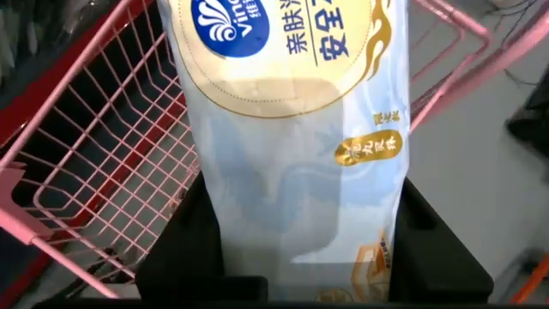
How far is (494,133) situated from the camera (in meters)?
1.082

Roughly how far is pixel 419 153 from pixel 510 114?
0.435 metres

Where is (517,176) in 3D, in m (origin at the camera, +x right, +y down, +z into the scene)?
(0.964, 0.078, 1.063)

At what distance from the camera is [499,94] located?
3.632ft

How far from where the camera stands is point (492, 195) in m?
1.044

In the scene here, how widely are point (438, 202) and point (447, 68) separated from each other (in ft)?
1.726

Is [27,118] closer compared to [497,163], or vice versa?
[27,118]

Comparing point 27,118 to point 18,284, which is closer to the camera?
point 27,118

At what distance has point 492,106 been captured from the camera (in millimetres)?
1098

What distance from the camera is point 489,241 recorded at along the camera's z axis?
1.019 m

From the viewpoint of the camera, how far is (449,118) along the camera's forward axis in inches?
42.32

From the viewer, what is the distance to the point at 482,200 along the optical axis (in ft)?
3.407

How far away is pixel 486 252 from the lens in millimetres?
1012

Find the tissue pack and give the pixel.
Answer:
[296, 146]

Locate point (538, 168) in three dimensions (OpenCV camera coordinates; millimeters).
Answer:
(1055, 48, 1075)

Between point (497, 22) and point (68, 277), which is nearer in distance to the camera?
point (68, 277)

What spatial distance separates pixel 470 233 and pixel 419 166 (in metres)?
0.307

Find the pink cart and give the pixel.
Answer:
(94, 163)

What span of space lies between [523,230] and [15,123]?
1561 millimetres
